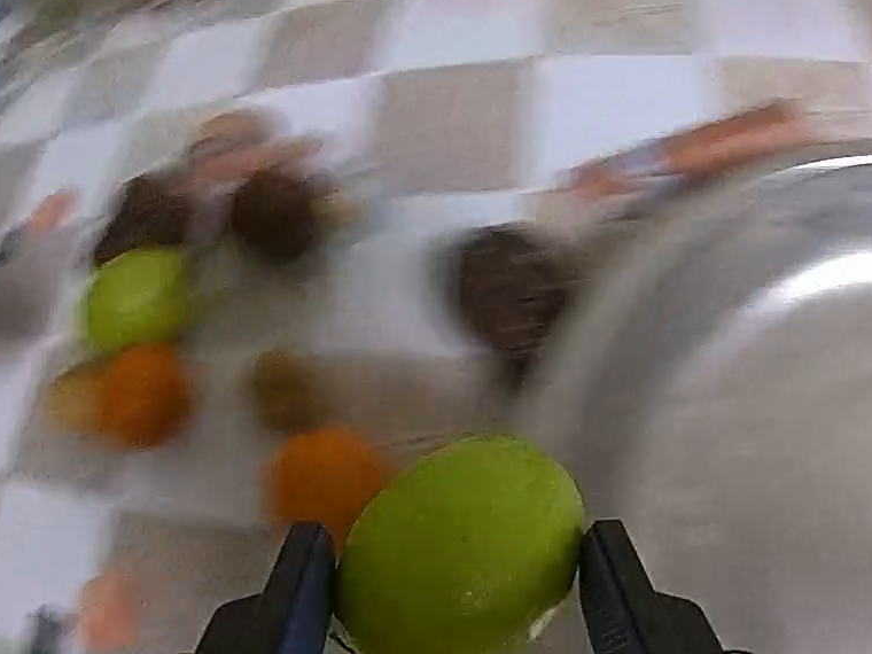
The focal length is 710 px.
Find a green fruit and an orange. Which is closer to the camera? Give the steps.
Green fruit: at (456, 567), depth: about 11.4 cm
Orange: at (322, 480), depth: about 18.0 cm
Compare the depths: 11.4 < 18.0
Answer: green fruit
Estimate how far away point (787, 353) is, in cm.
19.0
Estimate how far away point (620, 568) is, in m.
0.103
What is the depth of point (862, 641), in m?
0.153
